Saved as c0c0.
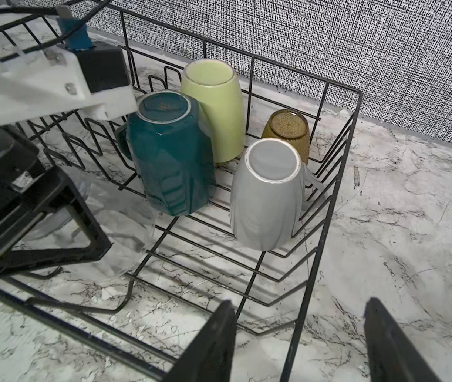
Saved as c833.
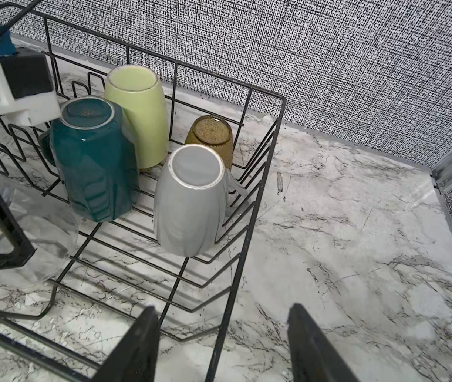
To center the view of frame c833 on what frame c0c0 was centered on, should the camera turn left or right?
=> left
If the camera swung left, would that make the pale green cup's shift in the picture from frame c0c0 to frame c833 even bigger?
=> no
